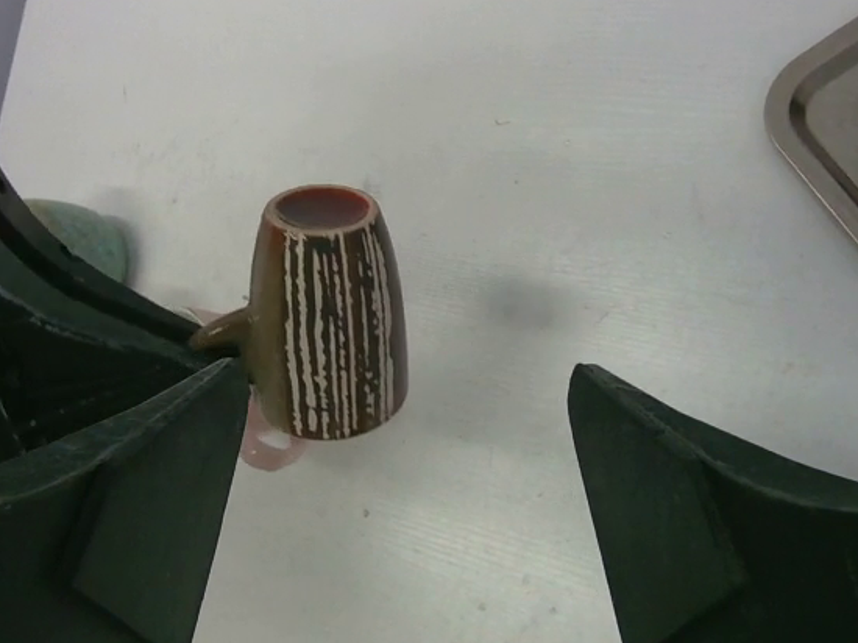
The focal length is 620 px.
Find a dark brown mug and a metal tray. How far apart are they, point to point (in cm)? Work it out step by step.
Dark brown mug: pixel (317, 333), depth ≈ 21.5 cm
Metal tray: pixel (844, 106), depth ≈ 31.7 cm
Difference across the image ≈ 28.1 cm
Depth difference = 31.7 − 21.5 = 10.2 cm
Distance = √(difference across the image² + depth difference²) = √(28.1² + 10.2²) = 29.9 cm
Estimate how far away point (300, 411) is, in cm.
22.7
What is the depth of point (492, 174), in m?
0.400
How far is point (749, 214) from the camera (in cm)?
33.2
